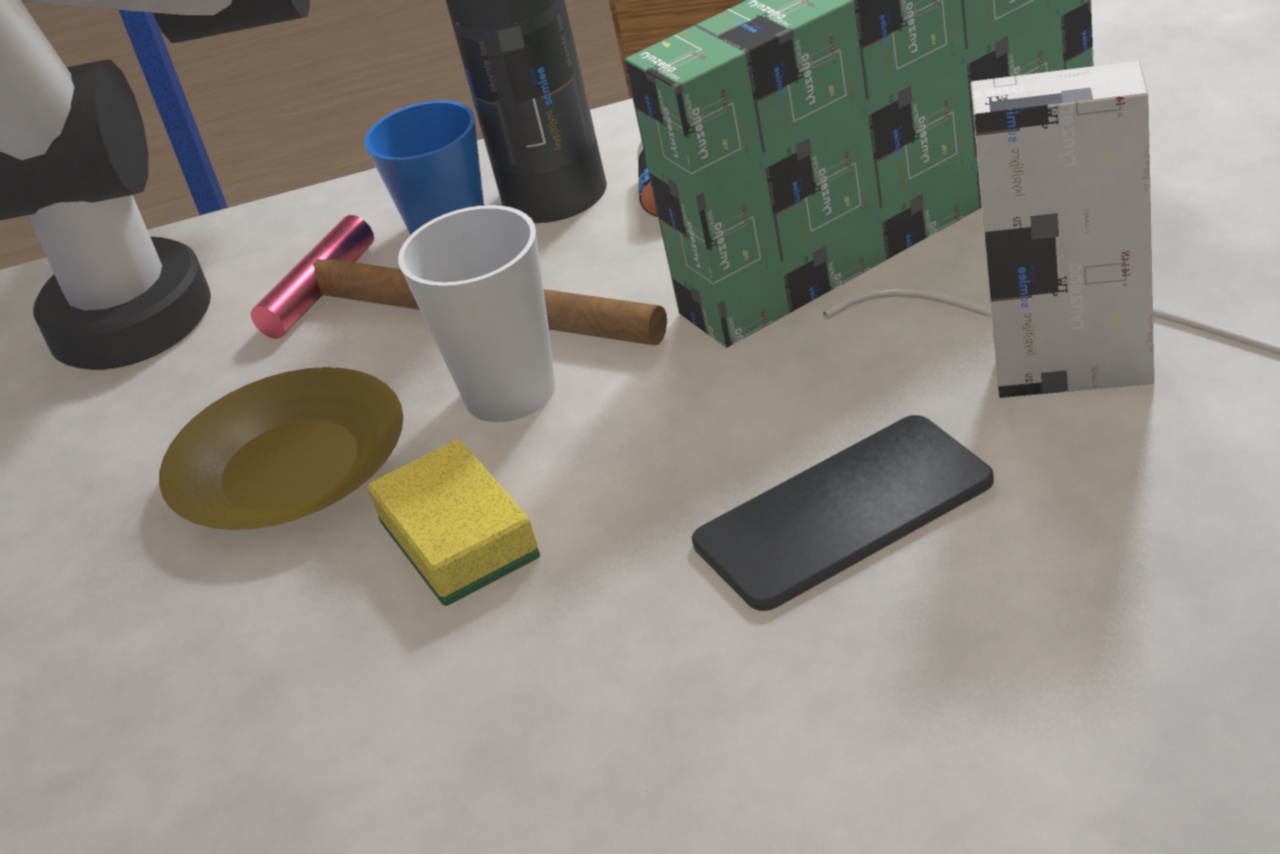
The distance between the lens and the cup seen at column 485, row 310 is 41.3 inches.
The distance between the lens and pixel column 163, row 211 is 133.0 inches.
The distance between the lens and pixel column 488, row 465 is 42.5 inches.
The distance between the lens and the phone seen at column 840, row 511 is 38.6 inches.
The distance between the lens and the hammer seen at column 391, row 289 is 47.8 inches.
